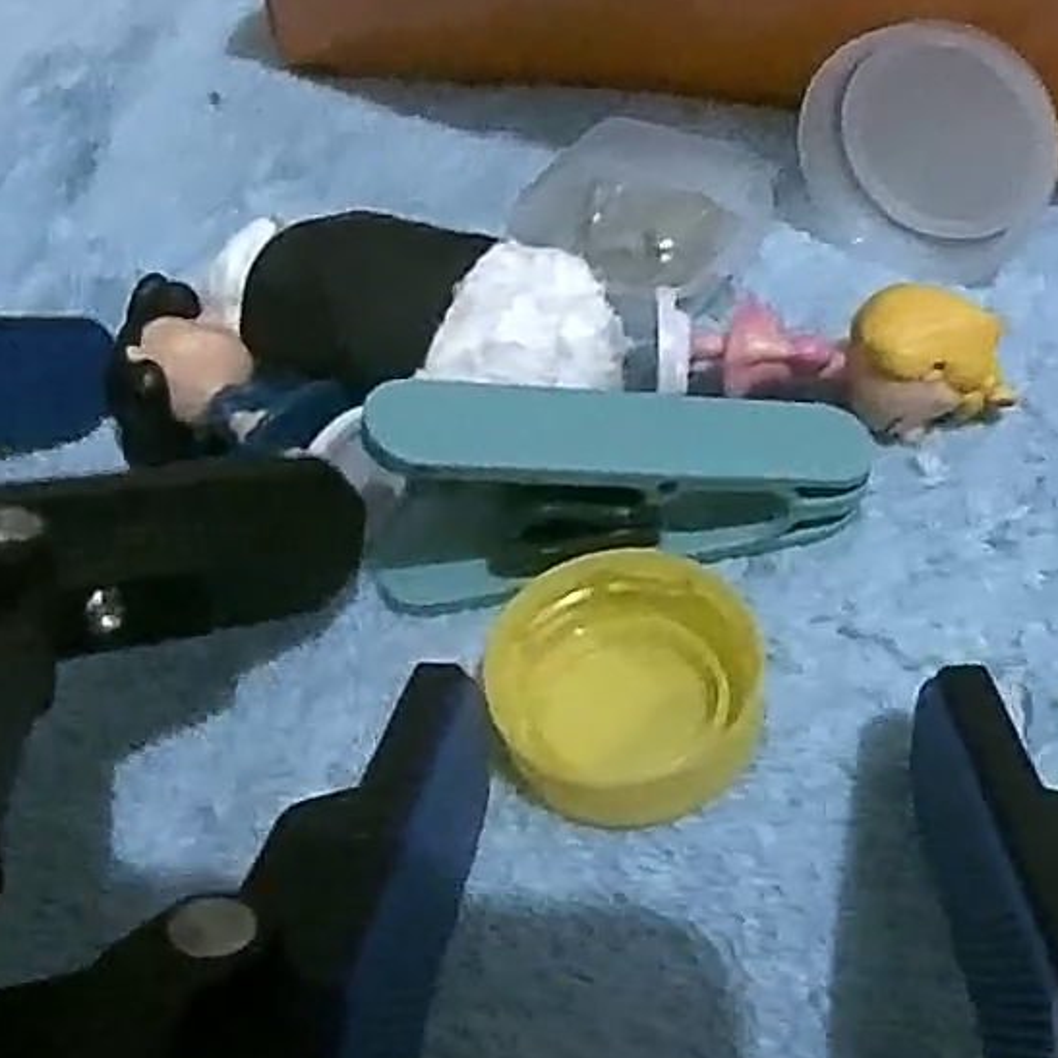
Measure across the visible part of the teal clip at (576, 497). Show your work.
True span ≈ 5.7 cm
Edge pixels: (401, 497), (861, 497)
Span in the image = 861 − 401 = 460 px
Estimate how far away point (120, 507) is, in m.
0.11
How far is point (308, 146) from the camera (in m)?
0.22
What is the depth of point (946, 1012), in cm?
10.4
